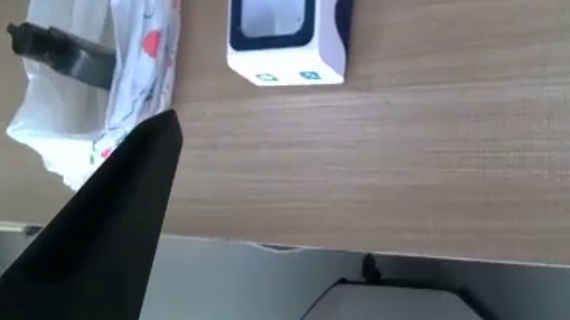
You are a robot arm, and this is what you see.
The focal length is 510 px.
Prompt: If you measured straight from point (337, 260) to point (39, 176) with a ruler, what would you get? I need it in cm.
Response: I'd say 72.0 centimetres.

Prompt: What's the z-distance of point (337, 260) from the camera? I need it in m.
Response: Roughly 1.195 metres from the viewpoint.

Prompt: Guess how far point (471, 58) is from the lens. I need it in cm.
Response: Approximately 39.0 centimetres.

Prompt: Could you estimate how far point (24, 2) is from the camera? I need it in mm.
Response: Depth: 737 millimetres.

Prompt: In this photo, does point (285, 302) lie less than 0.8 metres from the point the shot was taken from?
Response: no

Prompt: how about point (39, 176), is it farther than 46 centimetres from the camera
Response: yes

